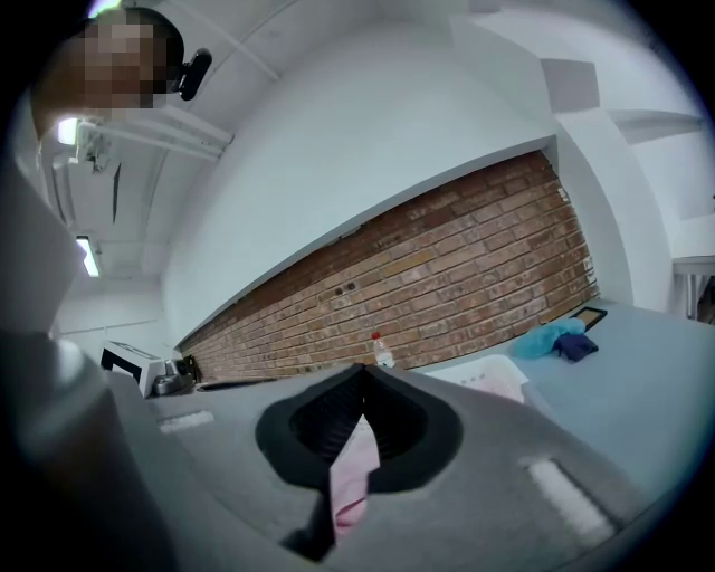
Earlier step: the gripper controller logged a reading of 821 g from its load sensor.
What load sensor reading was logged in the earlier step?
The load sensor reading logged was 821 g.
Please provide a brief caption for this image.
Gripper holding pink fabric above a work surface
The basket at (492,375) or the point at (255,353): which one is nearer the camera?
It looks like the basket at (492,375) is nearer.
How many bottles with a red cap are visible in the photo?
One bottle
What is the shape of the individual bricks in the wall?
The individual bricks are rectangular.
